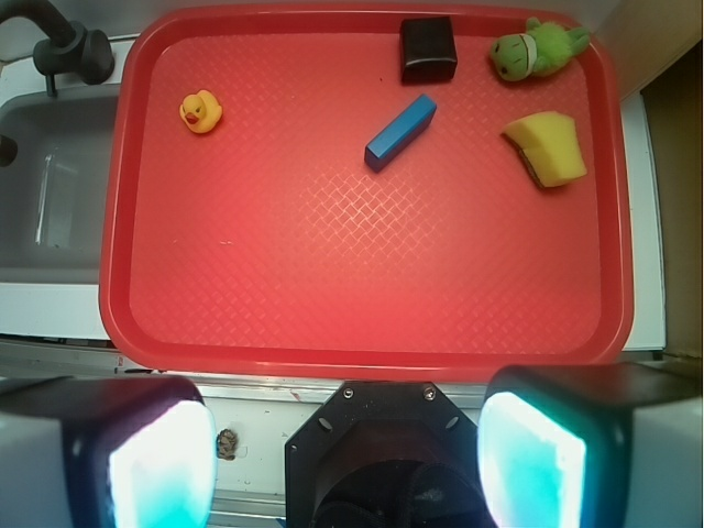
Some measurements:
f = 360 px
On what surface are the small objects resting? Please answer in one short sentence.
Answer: The objects are resting on a red tray with a textured surface.
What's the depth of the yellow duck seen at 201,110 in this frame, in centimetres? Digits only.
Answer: 28
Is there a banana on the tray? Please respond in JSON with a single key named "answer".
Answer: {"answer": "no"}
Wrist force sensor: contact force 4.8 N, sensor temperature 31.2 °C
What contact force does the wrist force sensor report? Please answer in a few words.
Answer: 4.8 N
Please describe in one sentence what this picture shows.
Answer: The picture shows a robot gripper's view of several small objects, including a rubber duck, a blue block, a black block, a sponge and a green plush toy, on a red tray beside a grey sink.
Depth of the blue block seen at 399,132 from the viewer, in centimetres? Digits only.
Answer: 26
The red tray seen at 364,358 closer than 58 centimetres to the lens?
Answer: yes
